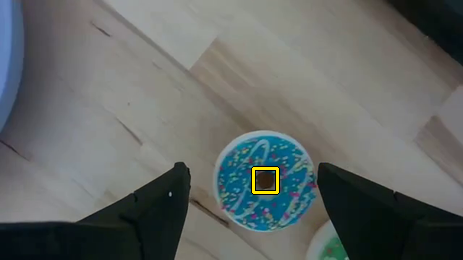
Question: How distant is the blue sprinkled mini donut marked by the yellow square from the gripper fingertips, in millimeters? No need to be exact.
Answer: 10 millimeters

